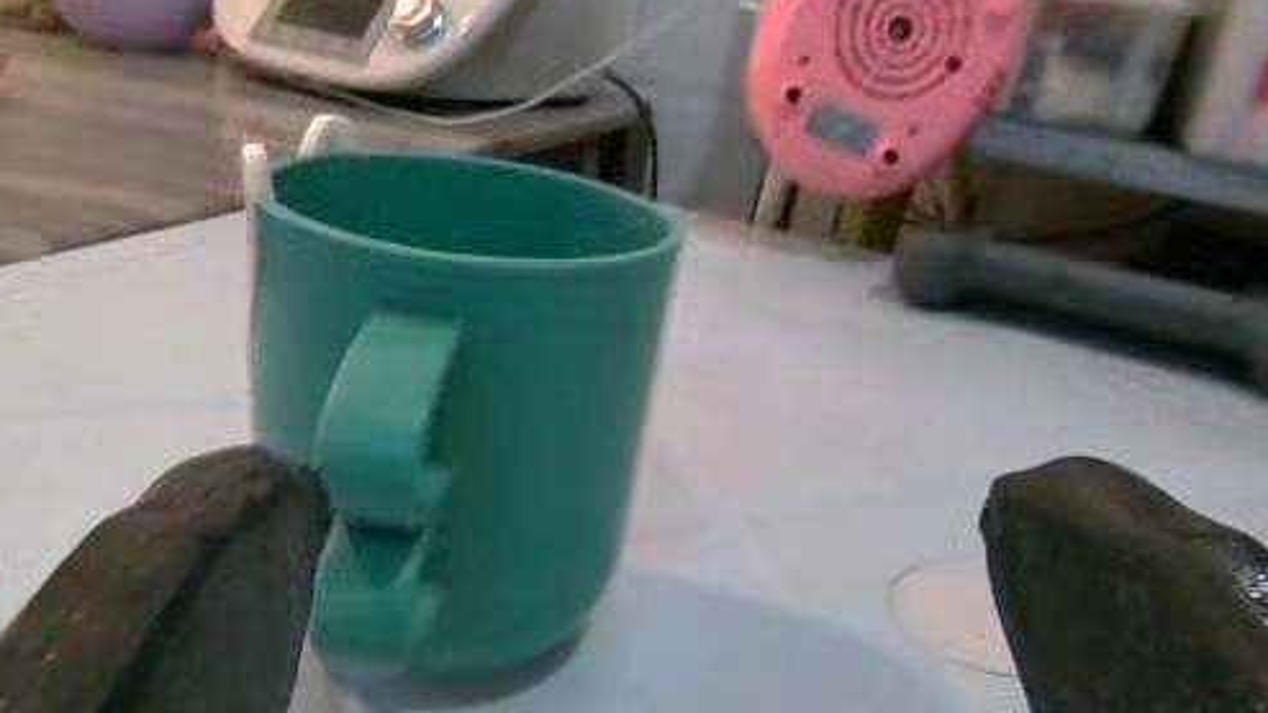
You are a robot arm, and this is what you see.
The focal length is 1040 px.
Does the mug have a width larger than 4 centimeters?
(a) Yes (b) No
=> a
